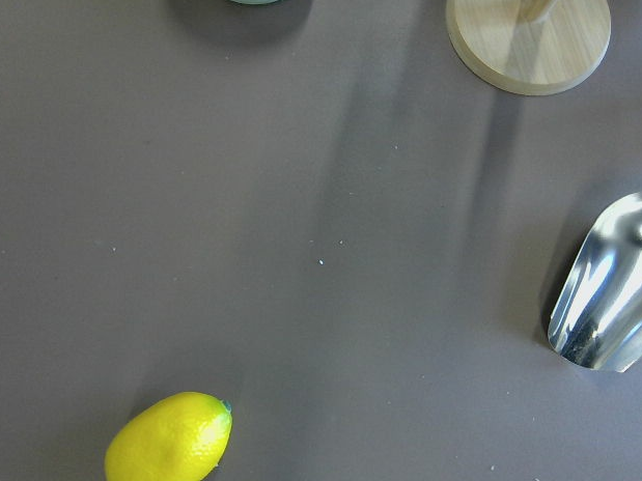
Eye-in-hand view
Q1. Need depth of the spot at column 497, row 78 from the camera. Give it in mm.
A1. 420 mm.

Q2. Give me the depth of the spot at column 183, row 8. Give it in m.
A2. 0.437 m.

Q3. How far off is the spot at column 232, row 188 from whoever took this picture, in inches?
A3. 15.9 in.

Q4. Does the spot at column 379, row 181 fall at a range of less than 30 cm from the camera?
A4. Nope.

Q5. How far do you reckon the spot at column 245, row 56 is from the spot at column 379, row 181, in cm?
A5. 16.5 cm.

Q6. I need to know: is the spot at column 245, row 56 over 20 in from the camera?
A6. Nope.

